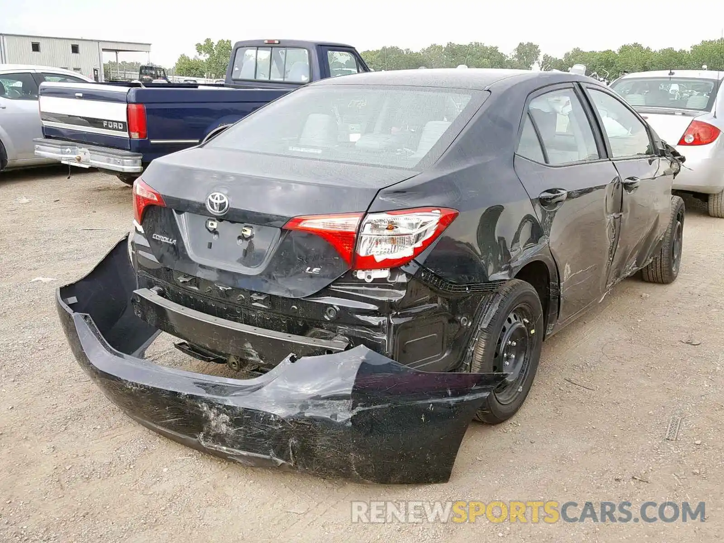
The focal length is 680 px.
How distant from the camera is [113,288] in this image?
11.9 feet

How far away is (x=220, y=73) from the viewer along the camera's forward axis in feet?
244

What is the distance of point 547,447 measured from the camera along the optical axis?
3.16m

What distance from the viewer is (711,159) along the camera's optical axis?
741cm

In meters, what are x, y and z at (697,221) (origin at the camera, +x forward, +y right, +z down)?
(8.05, 3.98, -0.59)

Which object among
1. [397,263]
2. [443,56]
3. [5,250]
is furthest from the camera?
[443,56]

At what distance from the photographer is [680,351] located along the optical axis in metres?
4.30

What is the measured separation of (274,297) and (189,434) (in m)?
0.65

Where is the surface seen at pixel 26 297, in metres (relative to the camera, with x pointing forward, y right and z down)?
(5.00, -2.47, 0.19)

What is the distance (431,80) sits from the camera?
139 inches

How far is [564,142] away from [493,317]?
4.04ft

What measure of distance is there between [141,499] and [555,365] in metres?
2.46

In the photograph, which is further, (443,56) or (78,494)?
(443,56)

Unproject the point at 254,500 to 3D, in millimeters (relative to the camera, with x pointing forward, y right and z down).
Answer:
(2748, -437, 927)

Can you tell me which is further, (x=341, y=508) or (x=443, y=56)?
(x=443, y=56)

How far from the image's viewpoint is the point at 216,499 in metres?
2.75

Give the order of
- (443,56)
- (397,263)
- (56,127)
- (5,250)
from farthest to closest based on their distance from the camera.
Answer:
1. (443,56)
2. (56,127)
3. (5,250)
4. (397,263)

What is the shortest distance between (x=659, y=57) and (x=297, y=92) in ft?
147

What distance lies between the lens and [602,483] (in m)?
2.88

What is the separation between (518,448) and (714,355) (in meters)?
1.84

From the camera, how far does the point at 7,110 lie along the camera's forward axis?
370 inches

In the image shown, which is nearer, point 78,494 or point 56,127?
point 78,494

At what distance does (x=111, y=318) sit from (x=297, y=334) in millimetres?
1361
